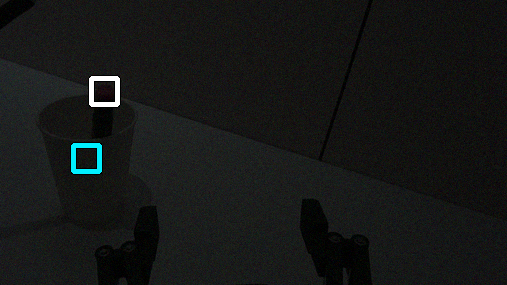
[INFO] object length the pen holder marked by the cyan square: 0.13 meters
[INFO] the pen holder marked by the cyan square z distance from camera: 0.30 meters
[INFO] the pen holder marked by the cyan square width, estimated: 0.07 meters
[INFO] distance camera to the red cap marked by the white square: 0.27 meters
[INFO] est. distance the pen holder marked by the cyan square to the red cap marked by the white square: 0.07 meters
